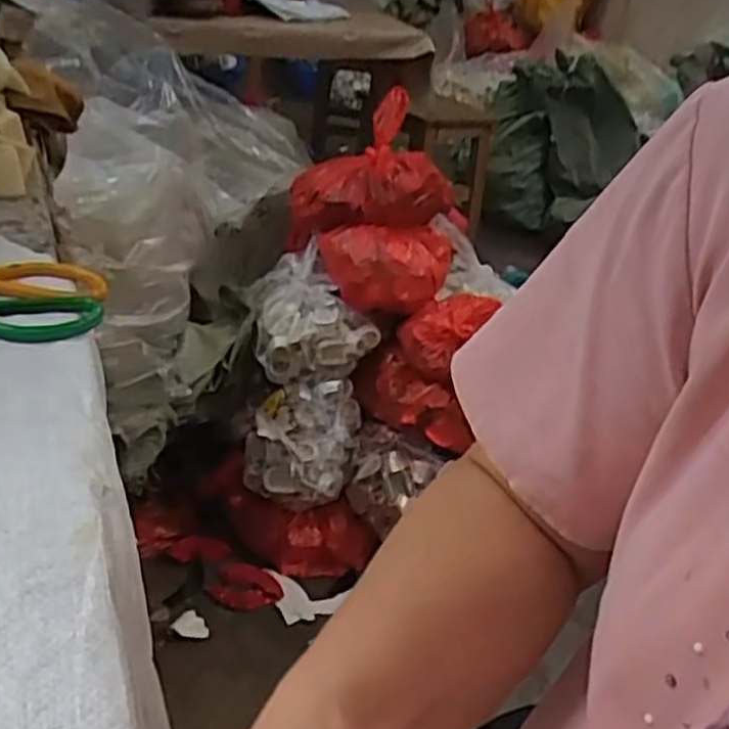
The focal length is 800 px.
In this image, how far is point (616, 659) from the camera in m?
0.248

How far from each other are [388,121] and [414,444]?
1.914ft

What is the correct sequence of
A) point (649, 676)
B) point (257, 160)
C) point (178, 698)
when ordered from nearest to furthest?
1. point (649, 676)
2. point (178, 698)
3. point (257, 160)

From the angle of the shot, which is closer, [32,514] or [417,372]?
[32,514]

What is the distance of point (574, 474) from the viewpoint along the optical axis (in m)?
0.301

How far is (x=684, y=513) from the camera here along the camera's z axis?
0.243 m

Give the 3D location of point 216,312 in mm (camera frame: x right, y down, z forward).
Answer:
(-275, -97, 1489)

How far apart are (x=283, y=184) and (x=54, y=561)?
1.254 meters

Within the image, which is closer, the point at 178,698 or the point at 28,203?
the point at 28,203

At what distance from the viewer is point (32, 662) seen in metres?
0.334

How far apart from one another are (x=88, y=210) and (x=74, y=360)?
67.8cm

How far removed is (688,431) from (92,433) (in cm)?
34.1

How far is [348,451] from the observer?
1332 mm

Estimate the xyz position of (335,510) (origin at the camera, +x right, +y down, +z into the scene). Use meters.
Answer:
(-0.048, 0.246, 1.342)

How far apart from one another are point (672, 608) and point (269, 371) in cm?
112.6

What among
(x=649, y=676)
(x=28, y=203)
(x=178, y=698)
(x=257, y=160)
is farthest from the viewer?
(x=257, y=160)

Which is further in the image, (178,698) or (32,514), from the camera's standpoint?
(178,698)

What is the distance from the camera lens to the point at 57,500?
414 millimetres

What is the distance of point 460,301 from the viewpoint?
54.48 inches

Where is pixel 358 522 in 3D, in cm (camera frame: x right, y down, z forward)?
(-1.1, 27.2, 137.0)

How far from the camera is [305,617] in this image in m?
1.264

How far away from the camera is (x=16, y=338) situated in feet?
1.763

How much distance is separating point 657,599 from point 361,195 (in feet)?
3.944
